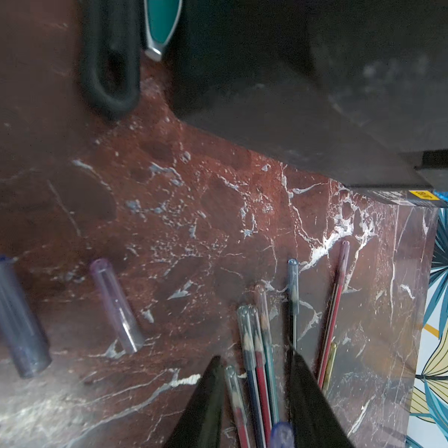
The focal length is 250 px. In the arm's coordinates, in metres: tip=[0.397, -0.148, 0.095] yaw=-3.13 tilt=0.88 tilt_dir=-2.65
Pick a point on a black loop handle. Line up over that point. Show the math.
Black loop handle: at (110, 58)
Spot straight below the gripper: (164, 306)
Error right in the picture ≈ -0.024 m
Error up in the picture ≈ 0.115 m
Picture right, in the arm's axes = (cos(yaw), sin(yaw)) = (cos(-3.13), sin(-3.13)) = (-1.000, -0.012)
Picture up, in the arm's axes = (-sin(yaw), cos(yaw)) = (0.012, -1.000)
Move = error right · picture right + error up · picture up = -0.024 · (-1.000, -0.012) + 0.115 · (0.012, -1.000) = (0.025, -0.115) m
Target = tip + move = (0.397, -0.148) + (0.025, -0.115) = (0.422, -0.263) m
Length of the move = √(0.025² + (-0.115)²) = 0.118 m
Already lined up (within 0.02 m)? 0.118 ≥ 0.02, so no
